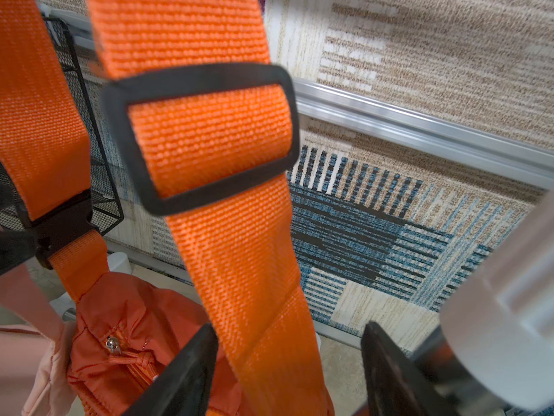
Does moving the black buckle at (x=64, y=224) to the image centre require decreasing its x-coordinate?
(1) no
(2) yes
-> (1) no
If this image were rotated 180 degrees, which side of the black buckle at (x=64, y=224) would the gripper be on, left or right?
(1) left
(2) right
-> (1) left
